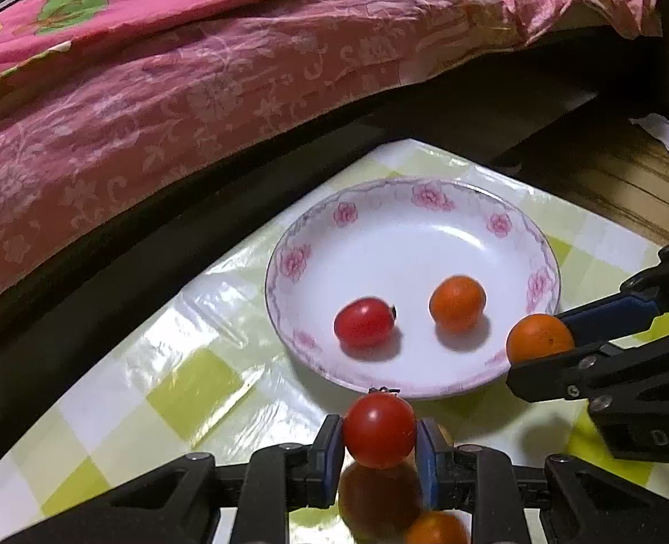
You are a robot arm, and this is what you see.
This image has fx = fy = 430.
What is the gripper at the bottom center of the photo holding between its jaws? A small red cherry tomato
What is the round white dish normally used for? Serving or holding food
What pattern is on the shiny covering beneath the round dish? It has a green and white checkered pattern.
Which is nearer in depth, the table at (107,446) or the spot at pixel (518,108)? The table at (107,446)
